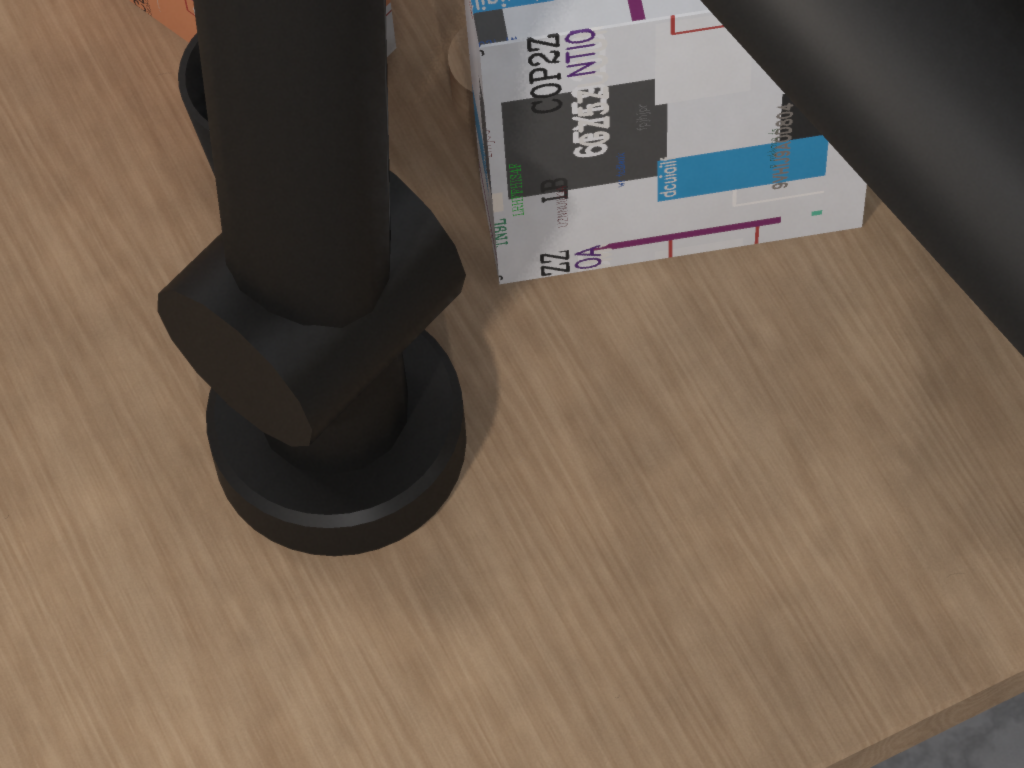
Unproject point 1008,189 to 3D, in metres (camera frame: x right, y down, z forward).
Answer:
(0.120, -0.047, 0.757)

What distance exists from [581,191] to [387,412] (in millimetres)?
130

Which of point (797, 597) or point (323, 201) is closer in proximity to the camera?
point (323, 201)

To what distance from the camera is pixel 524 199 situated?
130.9 centimetres

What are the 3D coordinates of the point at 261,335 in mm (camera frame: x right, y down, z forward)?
(-94, -18, 1168)

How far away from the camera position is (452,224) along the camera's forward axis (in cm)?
138.3

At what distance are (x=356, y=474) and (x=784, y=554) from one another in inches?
7.12

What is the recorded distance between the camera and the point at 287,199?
108.5 centimetres

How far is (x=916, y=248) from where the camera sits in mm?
1368

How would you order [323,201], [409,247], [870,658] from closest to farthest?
[323,201], [409,247], [870,658]

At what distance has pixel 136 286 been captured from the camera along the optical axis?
4.510 feet

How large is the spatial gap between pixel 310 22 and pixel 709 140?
1.120 ft

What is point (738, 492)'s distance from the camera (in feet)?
4.314

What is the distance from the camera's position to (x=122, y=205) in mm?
1395

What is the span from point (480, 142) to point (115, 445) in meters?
0.203

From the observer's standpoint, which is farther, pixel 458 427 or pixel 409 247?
pixel 458 427

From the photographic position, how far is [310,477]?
1287mm

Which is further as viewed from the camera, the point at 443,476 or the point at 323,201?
the point at 443,476

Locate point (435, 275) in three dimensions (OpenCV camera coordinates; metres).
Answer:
(-0.029, -0.042, 1.204)

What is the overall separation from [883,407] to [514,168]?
0.191 metres

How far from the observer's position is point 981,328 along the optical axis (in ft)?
4.422

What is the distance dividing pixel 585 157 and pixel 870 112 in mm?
533

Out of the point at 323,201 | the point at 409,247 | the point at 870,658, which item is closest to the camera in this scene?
the point at 323,201
